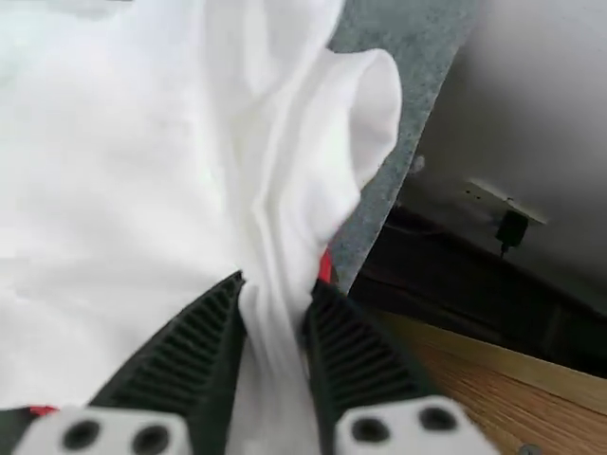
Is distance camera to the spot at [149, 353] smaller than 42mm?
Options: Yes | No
No
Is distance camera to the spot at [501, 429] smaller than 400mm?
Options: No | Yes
Yes
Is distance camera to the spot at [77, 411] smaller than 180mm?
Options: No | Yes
Yes
